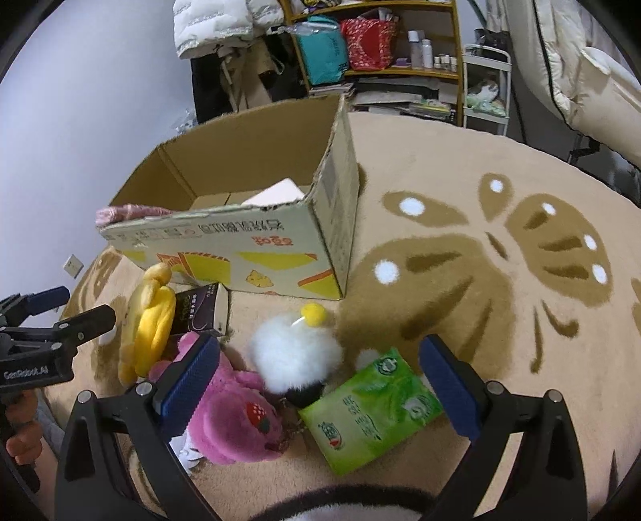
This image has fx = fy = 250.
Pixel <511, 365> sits 13 cm from the camera.
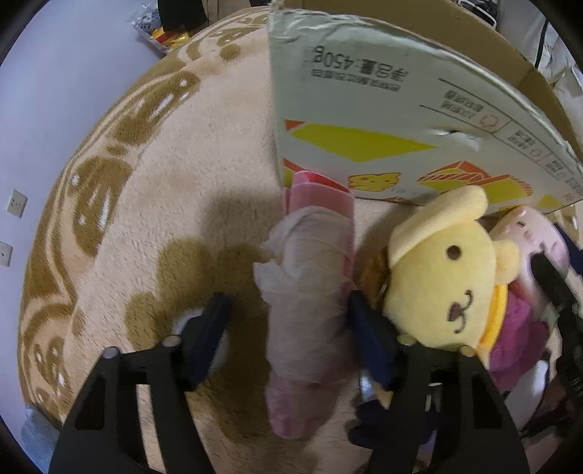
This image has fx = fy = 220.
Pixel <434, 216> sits 8 cm from the camera.
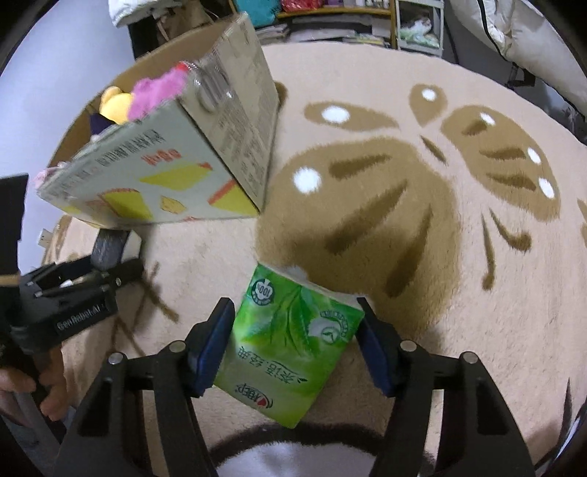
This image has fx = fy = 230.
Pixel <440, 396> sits 8 cm from the camera.
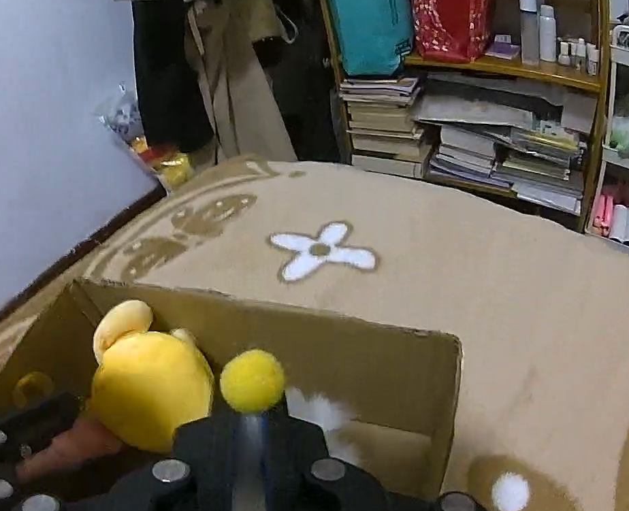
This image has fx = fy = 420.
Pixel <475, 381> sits 28 cm from the camera.
